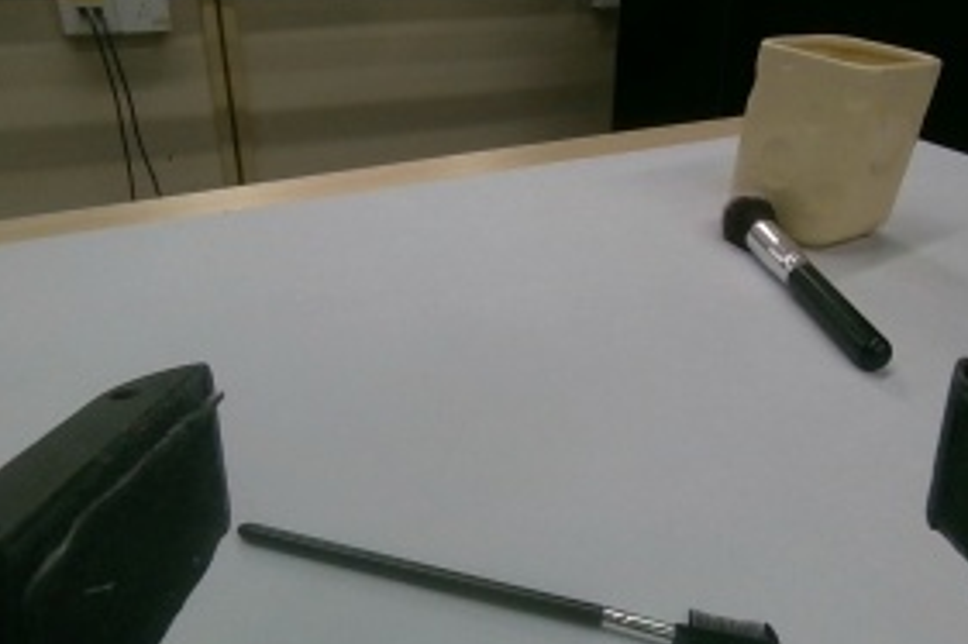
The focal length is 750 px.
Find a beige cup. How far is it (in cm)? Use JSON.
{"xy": [845, 87], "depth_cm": 40.3}
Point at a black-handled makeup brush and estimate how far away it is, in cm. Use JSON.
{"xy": [749, 222], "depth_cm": 44.2}
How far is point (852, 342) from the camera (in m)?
0.34
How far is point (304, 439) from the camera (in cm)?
28.1
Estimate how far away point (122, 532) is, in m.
0.07
